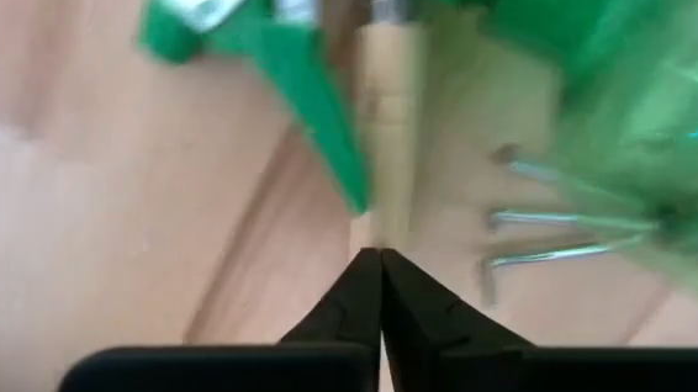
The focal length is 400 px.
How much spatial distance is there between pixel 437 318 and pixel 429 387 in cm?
1.1

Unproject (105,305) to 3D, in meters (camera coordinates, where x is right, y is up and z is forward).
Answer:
(-0.084, -0.037, 0.134)

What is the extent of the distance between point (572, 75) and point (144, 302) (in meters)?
0.152

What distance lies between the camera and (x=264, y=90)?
0.378 ft

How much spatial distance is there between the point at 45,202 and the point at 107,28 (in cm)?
5.8

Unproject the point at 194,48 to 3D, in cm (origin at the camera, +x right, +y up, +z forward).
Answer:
(-4.0, 3.8, 10.2)

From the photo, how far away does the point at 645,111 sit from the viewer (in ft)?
0.383

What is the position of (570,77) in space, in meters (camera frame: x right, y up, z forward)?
(0.063, 0.034, 0.114)

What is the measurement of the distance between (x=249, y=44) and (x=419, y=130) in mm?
54

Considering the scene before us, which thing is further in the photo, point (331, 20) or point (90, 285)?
point (90, 285)

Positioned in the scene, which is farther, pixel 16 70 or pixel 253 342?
pixel 253 342

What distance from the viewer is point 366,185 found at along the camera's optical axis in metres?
0.108

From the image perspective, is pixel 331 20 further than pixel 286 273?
No

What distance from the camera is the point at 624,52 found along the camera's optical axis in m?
0.112

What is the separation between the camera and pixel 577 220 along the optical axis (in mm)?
126

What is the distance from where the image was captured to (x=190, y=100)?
11.6 cm

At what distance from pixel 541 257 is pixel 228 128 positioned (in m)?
0.107

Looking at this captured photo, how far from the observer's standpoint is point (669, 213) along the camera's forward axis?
0.403 ft

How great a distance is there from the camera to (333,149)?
9.9 centimetres

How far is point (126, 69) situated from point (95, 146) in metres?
0.025

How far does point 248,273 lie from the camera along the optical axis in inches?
5.19
